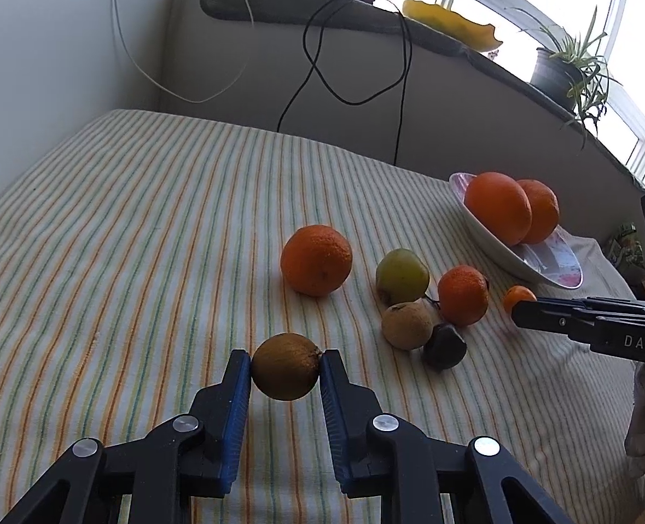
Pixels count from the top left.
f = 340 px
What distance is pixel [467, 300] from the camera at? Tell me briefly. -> By my estimate, pixel [467, 300] is 7.5 inches from the camera.
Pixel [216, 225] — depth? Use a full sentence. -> From the viewpoint of this photo, pixel [216, 225] is 8.1 inches away.
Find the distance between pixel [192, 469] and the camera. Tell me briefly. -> The picture puts pixel [192, 469] at a depth of 2.4 inches.
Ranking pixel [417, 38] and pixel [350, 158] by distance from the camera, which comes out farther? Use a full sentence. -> Of pixel [417, 38] and pixel [350, 158], the camera is farther from pixel [417, 38].
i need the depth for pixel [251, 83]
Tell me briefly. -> Looking through the camera, pixel [251, 83] is about 18.8 inches away.
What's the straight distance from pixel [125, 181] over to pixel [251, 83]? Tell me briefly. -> Straight-line distance, pixel [125, 181] to pixel [251, 83]: 13.7 inches.
